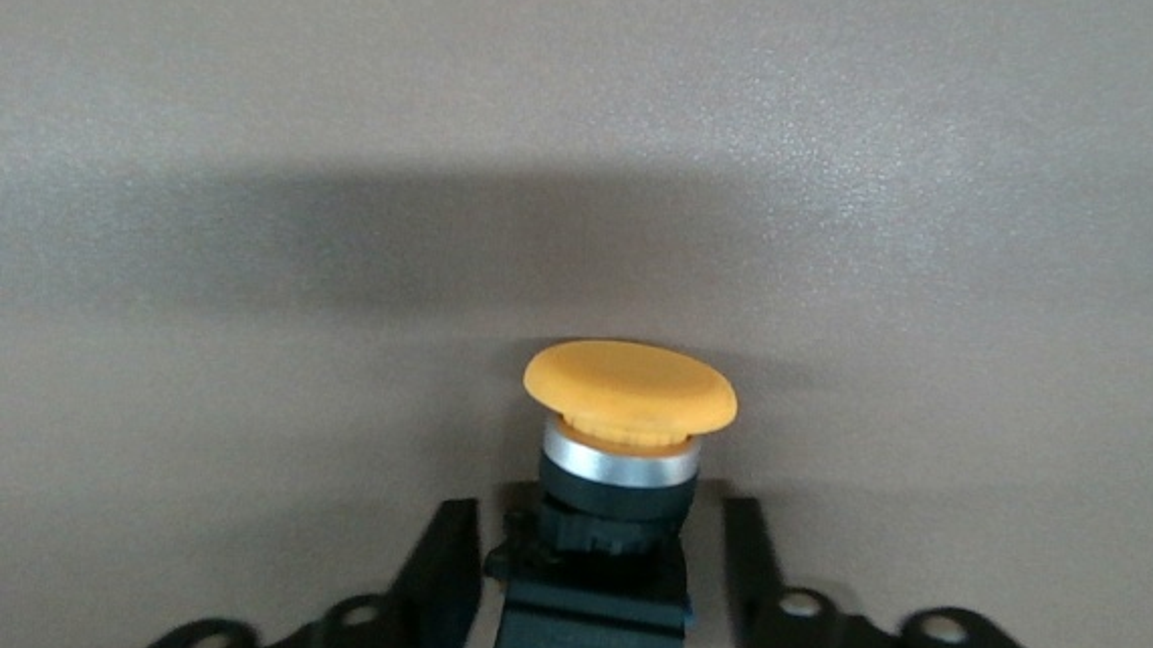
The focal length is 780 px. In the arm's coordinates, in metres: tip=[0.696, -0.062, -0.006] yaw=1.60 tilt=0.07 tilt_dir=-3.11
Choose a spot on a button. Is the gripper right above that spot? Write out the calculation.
Button: pixel (629, 386)
Spot straight below the gripper: (599, 537)
Gap right in the picture ≈ 0.007 m
Gap up in the picture ≈ 0.037 m
Picture right, in the arm's axes = (cos(yaw), sin(yaw)) = (cos(1.60), sin(1.60)) = (-0.029, 1.000)
Picture up, in the arm's axes = (-sin(yaw), cos(yaw)) = (-1.000, -0.029)
Move = gap right * picture right + gap up * picture up = 0.007 * (-0.029, 1.000) + 0.037 * (-1.000, -0.029) = (-0.037, 0.006) m
New position = tip + move = (0.696, -0.062) + (-0.037, 0.006) = (0.659, -0.056) m
Length of the move = sqrt((-0.037)^2 + 0.006^2) = 0.037 m
Lined up (within 0.02 m)? 0.037 >= 0.02, so no
